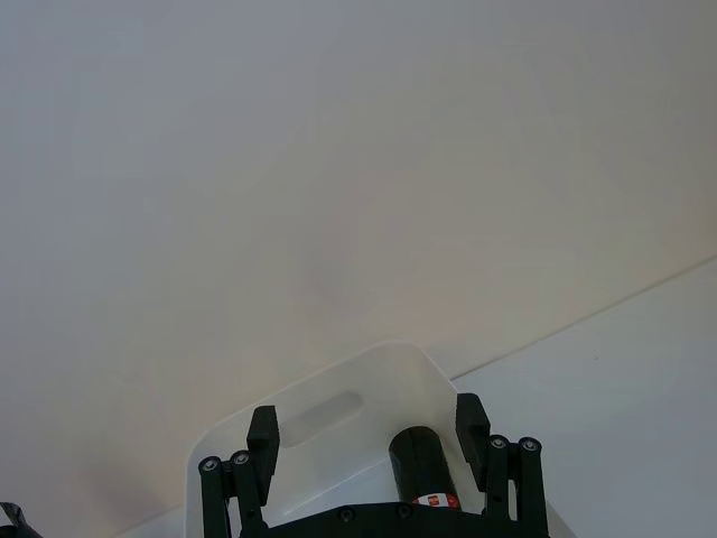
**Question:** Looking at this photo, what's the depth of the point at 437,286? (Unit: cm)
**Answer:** 40.1

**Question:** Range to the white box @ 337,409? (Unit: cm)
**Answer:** 37.7

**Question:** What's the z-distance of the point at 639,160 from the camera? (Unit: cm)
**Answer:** 39.7

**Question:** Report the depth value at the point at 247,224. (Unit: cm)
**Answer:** 32.6

